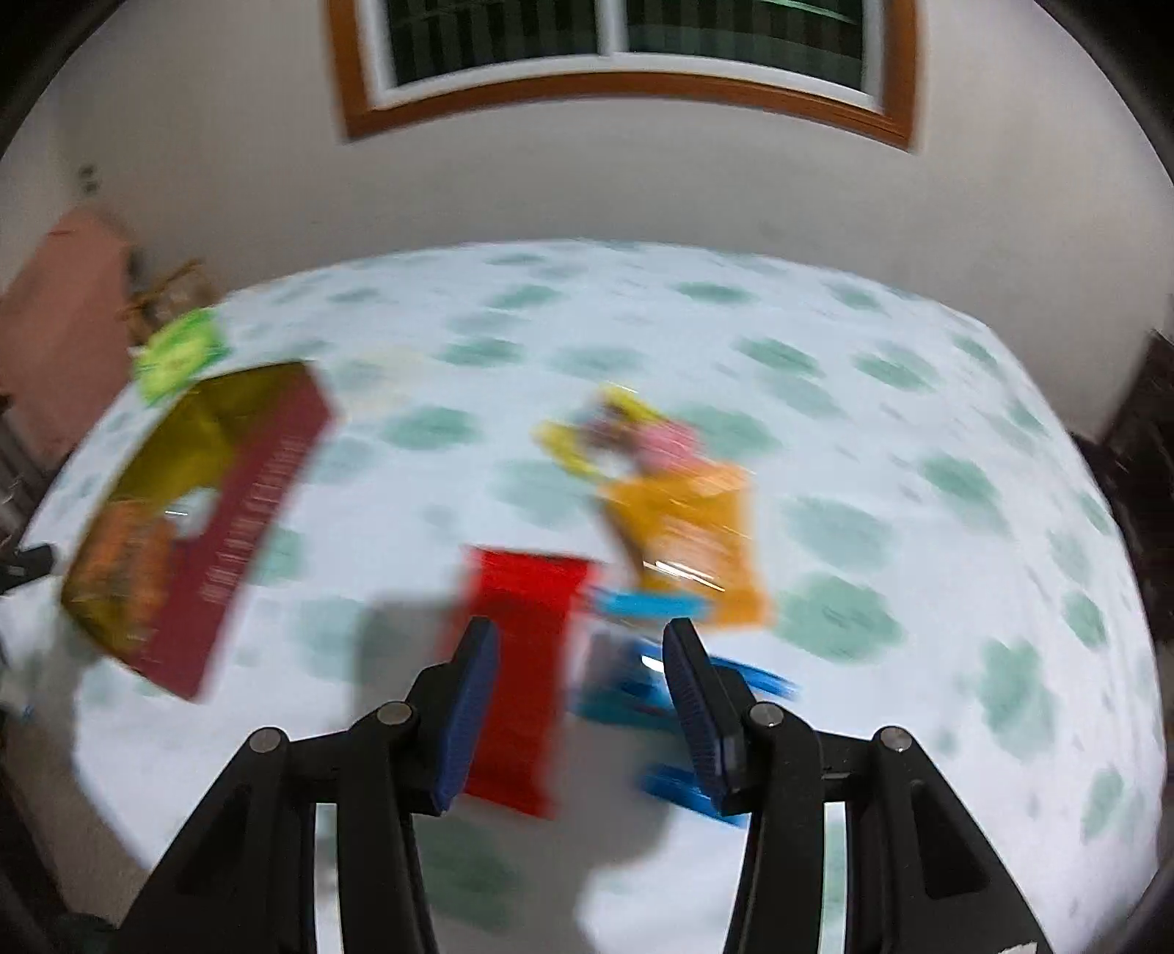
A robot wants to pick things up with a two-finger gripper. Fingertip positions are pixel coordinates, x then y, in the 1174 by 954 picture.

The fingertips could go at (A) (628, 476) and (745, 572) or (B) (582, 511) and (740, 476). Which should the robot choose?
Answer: B

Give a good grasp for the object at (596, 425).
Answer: [[589, 530], [743, 481]]

